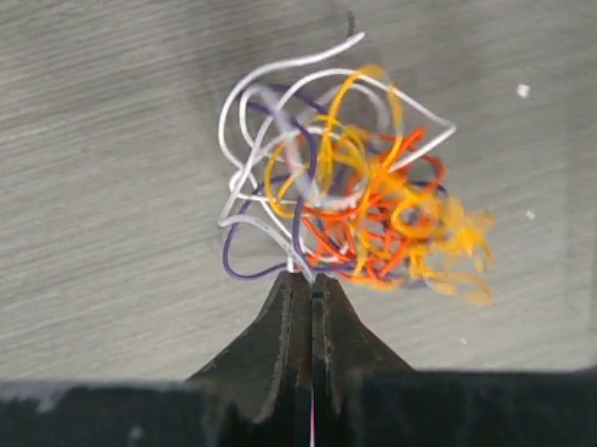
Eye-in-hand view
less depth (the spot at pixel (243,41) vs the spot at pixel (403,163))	The spot at pixel (243,41).
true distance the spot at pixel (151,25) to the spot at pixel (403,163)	0.10m.
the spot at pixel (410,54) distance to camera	0.20m.
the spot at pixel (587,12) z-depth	0.20m.
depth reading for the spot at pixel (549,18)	0.20m.
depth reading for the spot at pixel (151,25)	0.18m.
